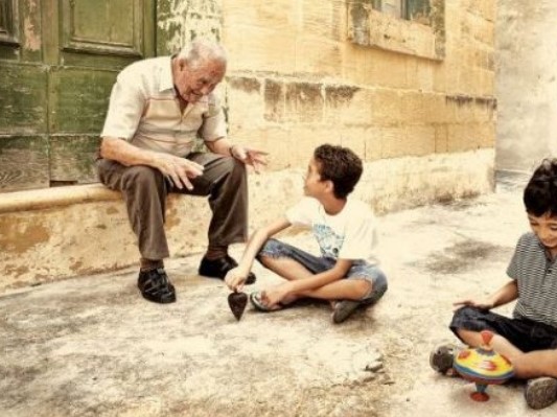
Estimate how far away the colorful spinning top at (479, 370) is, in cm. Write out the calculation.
Edge pixels: (459, 350), (488, 399)
Physical size ≈ 16.4 cm
Size in the image = √((488 − 459)² + (399 − 350)²) = 57 px
Focal length ≈ 620 px
Distance from the camera = focal length × physical size ÷ size in the image = 620 × 16.4 ÷ 57 = 178.4 cm
